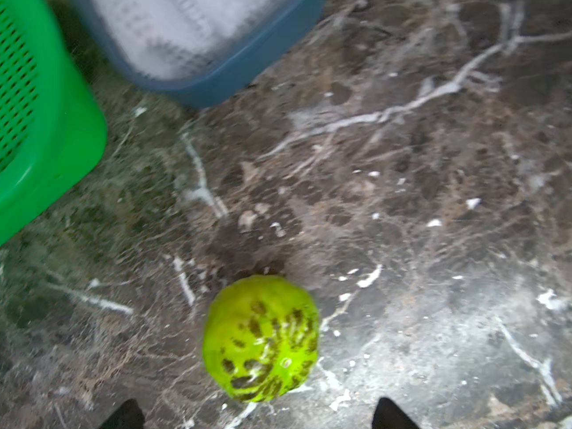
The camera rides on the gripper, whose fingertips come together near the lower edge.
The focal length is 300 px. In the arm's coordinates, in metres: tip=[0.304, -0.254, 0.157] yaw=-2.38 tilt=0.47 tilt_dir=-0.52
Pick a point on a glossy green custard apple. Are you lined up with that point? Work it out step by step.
Glossy green custard apple: at (260, 336)
Where the gripper would land: (272, 344)
Gap right in the picture ≈ -0.006 m
Gap up in the picture ≈ 0.004 m
Picture right, in the arm's axes = (cos(yaw), sin(yaw)) = (cos(-2.38), sin(-2.38)) = (-0.724, -0.690)
Picture up, in the arm's axes = (-sin(yaw), cos(yaw)) = (0.690, -0.724)
Move = gap right × picture right + gap up × picture up = -0.006 × (-0.724, -0.690) + 0.004 × (0.690, -0.724) = (0.007, 0.001) m
Target = tip + move = (0.304, -0.254) + (0.007, 0.001) = (0.311, -0.253) m
Distance to move = √(0.007² + 0.001²) = 0.007 m
Lined up (within 0.02 m)? 0.007 < 0.02, so yes
